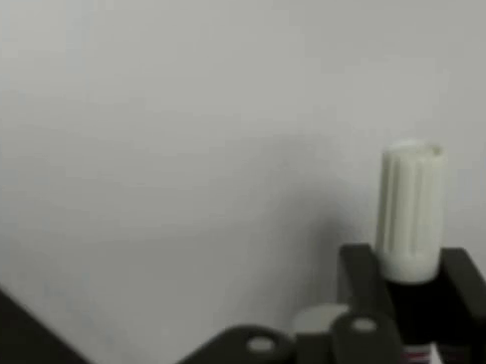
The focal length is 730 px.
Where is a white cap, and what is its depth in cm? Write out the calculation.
Pixel: (412, 187)
Endpoints: (405, 282), (418, 141)
Apparent span = √((418 - 405)² + (282 - 141)²) = 142 px
Real span ≈ 3.2 cm
Distance from the camera = focal length × real span / apparent span = 730 × 3.2 / 142 = 16.5 cm
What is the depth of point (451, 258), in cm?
16.1
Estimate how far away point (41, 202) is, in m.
0.205
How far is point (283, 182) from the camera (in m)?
0.197
